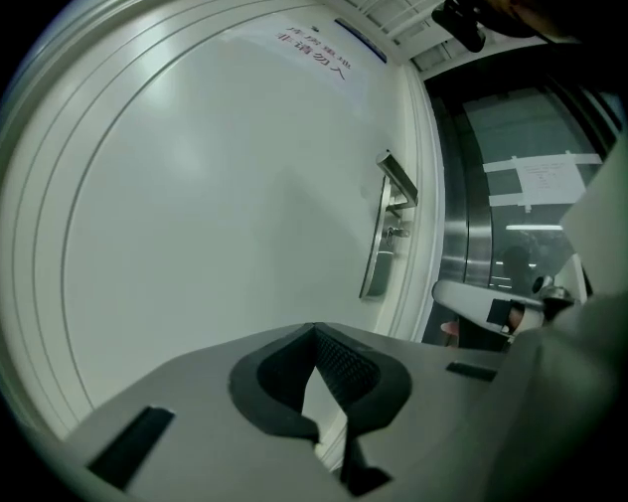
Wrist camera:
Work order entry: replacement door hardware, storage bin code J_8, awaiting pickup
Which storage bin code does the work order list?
Bin code J_8

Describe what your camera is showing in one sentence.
Your gripper is in front of a closed white door with a silver lever handle and red writing on it, and a sheet of paper is taped to a dark glassy surface on the right.

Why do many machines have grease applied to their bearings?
Grease reduces friction and wear between the moving parts.

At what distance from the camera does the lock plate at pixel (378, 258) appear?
The distance from the camera to the lock plate at pixel (378, 258) is 10.4 inches.

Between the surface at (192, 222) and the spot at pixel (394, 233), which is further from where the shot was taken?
Of the spot at pixel (394, 233) and the surface at (192, 222), the camera is farther from the spot at pixel (394, 233).

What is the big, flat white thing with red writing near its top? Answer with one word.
Door

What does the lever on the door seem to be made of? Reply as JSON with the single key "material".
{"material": "metal"}

